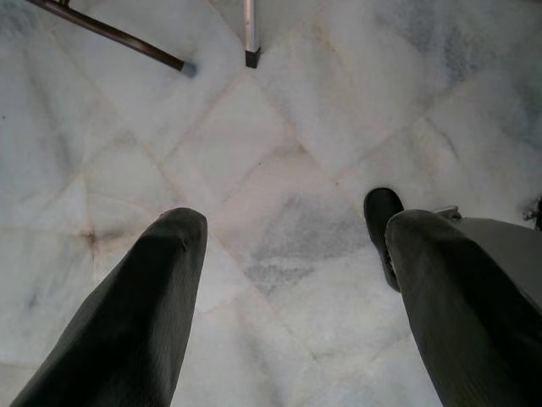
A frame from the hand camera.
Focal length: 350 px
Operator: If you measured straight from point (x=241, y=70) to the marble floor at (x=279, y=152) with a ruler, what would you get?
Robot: 17.2 centimetres
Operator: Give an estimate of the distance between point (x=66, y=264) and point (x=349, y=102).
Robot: 68.4 centimetres
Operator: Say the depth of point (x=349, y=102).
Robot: 63.0 centimetres
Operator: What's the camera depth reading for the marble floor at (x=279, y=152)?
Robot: 65.2 centimetres
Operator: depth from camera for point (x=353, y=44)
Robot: 62.3 centimetres
